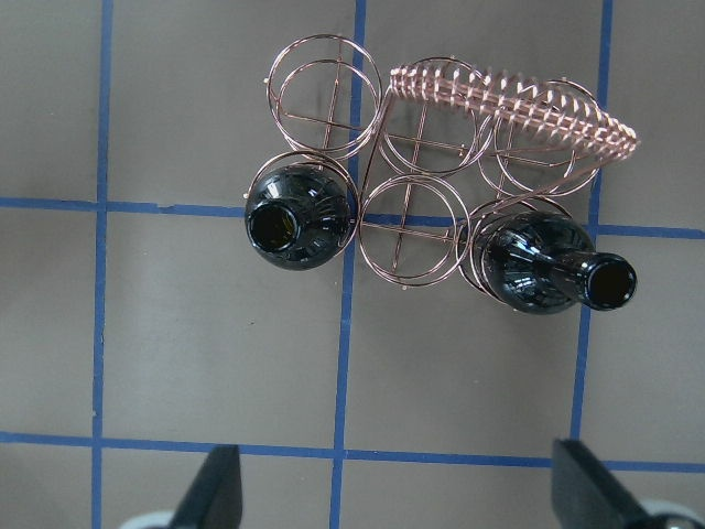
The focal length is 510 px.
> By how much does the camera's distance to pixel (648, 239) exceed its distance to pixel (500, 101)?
Just about 12.9 inches.
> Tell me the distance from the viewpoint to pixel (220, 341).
It's 20.0 inches away.
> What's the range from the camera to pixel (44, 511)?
20.5 inches, roughly.
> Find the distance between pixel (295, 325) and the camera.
About 19.9 inches.
